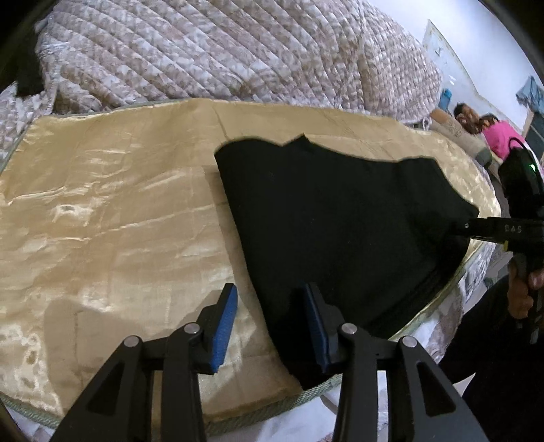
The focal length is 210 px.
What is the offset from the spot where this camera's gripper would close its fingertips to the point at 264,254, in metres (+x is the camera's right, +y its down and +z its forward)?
(-0.003, -0.021, 0.004)

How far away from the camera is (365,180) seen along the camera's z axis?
220 mm

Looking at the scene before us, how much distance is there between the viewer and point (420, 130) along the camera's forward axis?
1.928 ft

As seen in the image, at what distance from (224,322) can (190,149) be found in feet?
0.680

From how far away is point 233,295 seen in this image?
0.361 feet

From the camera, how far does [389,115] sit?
613 mm

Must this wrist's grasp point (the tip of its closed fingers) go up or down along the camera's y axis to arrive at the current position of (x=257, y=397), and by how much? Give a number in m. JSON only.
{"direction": "down", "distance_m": 0.053}

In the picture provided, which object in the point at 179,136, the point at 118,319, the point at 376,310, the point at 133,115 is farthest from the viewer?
the point at 133,115

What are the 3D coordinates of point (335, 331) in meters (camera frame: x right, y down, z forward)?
(0.027, 0.040, 0.075)

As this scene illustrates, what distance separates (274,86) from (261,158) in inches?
14.65

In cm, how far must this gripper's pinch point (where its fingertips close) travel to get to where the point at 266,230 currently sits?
3.9

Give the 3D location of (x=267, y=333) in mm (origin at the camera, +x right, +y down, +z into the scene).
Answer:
(-1, 59, 113)

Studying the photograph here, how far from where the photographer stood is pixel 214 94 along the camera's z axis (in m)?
0.373

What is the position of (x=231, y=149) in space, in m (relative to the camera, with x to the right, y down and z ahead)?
(-0.035, -0.076, 0.178)

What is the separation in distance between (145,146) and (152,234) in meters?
0.167

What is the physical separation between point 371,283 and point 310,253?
0.050 metres

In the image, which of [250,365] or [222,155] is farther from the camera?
[222,155]

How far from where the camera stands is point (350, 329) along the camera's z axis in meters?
0.074

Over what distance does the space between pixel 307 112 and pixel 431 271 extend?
39.0 centimetres

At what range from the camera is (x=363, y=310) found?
122 millimetres

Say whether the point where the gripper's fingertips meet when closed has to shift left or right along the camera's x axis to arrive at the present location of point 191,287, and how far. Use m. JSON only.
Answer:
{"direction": "left", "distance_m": 0.048}

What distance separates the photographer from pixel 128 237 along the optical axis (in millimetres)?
137

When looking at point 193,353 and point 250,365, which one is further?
point 250,365

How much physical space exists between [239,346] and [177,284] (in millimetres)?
55

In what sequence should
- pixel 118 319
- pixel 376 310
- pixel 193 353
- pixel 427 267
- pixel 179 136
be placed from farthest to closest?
pixel 179 136 > pixel 427 267 > pixel 376 310 > pixel 118 319 > pixel 193 353

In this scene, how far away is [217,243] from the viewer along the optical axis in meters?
0.148
